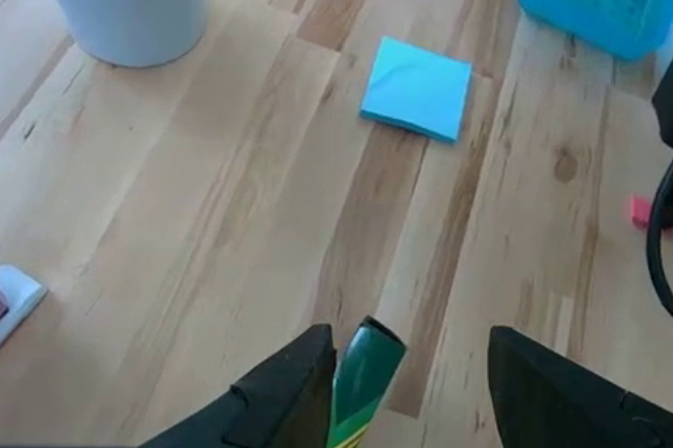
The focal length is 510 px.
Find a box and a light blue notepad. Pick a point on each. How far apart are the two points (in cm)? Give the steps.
Box: at (358, 387), depth ≈ 24.2 cm
Light blue notepad: at (416, 86), depth ≈ 39.7 cm
Gap across the image ≈ 20.3 cm
Depth gap = 39.7 - 24.2 = 15.5 cm
Distance = sqrt(gap across the image^2 + depth gap^2) = sqrt(20.3^2 + 15.5^2) = 25.5 cm
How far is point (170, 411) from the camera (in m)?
0.293
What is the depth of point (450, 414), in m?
0.322
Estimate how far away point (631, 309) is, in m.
0.372
